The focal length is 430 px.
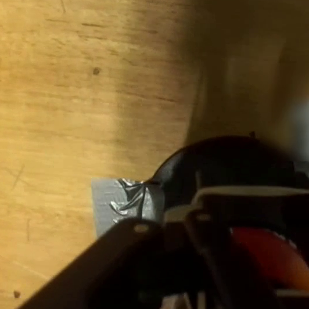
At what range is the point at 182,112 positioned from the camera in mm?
235

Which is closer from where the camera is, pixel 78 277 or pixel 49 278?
pixel 78 277

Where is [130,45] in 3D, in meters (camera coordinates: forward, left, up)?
(0.222, 0.013, 0.057)

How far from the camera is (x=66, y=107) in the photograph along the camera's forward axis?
0.241 meters

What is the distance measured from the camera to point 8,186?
268 millimetres

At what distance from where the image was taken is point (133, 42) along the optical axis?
0.725 feet

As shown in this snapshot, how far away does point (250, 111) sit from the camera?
0.231 meters

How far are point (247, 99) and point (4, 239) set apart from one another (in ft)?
0.592

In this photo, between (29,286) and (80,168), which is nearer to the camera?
(80,168)

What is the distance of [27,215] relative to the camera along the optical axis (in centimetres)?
27.6

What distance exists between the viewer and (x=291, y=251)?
136 millimetres

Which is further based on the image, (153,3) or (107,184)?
(107,184)

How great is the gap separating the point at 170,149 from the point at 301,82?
0.081 metres

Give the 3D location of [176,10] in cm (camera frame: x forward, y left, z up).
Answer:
(21.1, -1.1, 7.3)

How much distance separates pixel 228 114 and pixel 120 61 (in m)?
0.065

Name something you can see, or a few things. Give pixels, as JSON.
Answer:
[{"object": "band", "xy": [256, 191]}, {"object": "cup", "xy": [274, 262]}]

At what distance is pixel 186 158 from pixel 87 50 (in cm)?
8.0

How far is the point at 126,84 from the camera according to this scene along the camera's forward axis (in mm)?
232
